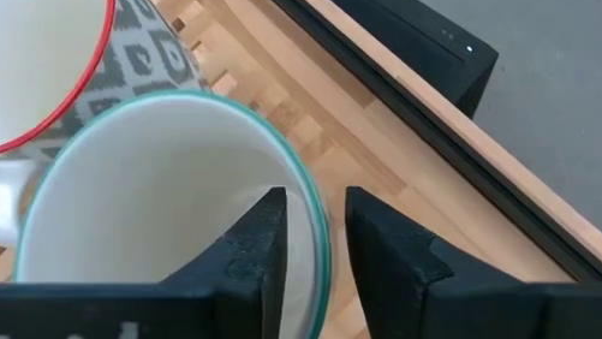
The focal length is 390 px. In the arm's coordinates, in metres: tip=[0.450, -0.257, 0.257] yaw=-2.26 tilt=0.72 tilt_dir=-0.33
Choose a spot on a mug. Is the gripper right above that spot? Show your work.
Mug: at (12, 97)
Spot straight below the gripper: (378, 239)
Error right in the picture ≈ -0.098 m
Error up in the picture ≈ 0.034 m
Picture right, in the arm's axes = (cos(yaw), sin(yaw)) = (cos(-2.26), sin(-2.26)) = (-0.636, -0.772)
Picture up, in the arm's axes = (-sin(yaw), cos(yaw)) = (0.772, -0.636)
Move = error right * picture right + error up * picture up = -0.098 * (-0.636, -0.772) + 0.034 * (0.772, -0.636) = (0.089, 0.054) m
Goal = tip + move = (0.450, -0.257) + (0.089, 0.054) = (0.539, -0.203) m
Distance to move = sqrt(0.089^2 + 0.054^2) = 0.104 m
Lined up (within 0.02 m)? 0.104 >= 0.02, so no
